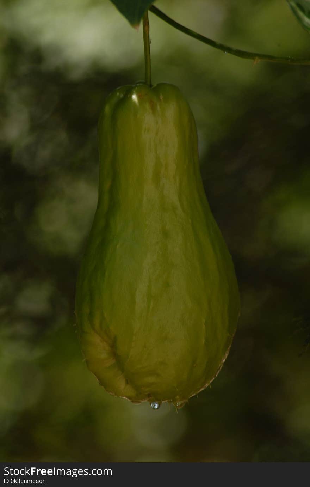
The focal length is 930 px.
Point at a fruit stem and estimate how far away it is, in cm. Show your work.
Position in the image: (147, 48)
Edge pixels: (146, 11), (149, 85)
Apparent size = √((149 − 146)² + (85 − 11)²) = 74 px
True size ≈ 3.5 cm
Depth = focal length × true size / apparent size = 930 × 3.5 / 74 = 44.0 cm
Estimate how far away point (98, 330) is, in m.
0.424
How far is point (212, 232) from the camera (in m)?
0.441
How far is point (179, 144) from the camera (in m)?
0.444
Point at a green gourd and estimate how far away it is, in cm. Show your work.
Position in the image: (153, 256)
Edge pixels: (146, 85), (160, 402)
Apparent size = √((160 − 146)² + (402 − 85)²) = 317 px
True size ≈ 14.6 cm
Depth = focal length × true size / apparent size = 930 × 14.6 / 317 = 42.8 cm
